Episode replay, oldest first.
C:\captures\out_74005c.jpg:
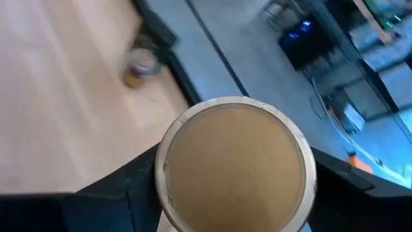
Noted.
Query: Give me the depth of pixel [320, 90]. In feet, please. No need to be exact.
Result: ~9 feet.
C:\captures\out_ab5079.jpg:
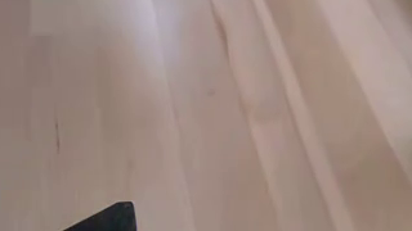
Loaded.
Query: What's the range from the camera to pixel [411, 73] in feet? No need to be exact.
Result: ~1 foot.
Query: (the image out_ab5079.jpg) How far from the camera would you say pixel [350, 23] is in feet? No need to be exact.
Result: ~1 foot.
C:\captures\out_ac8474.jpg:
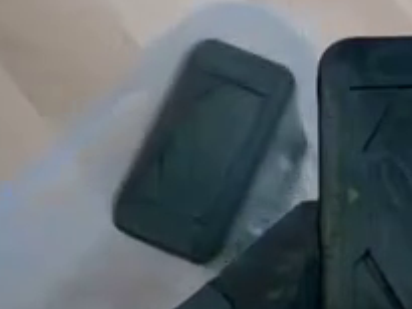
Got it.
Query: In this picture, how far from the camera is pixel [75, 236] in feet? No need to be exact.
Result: ~1 foot.
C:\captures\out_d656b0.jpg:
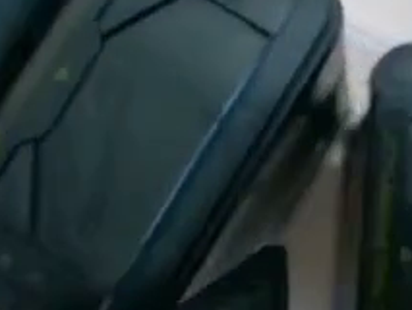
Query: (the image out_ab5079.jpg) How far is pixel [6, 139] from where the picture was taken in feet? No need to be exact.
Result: ~1 foot.
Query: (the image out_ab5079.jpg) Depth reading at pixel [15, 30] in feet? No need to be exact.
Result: ~1 foot.
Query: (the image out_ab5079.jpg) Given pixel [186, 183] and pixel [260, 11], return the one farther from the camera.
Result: Pixel [260, 11].
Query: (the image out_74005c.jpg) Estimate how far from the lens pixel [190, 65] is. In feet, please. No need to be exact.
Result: ~5 feet.
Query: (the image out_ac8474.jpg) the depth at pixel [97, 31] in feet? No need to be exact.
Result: ~1 foot.
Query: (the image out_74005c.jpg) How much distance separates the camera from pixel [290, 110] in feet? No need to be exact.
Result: ~7 feet.
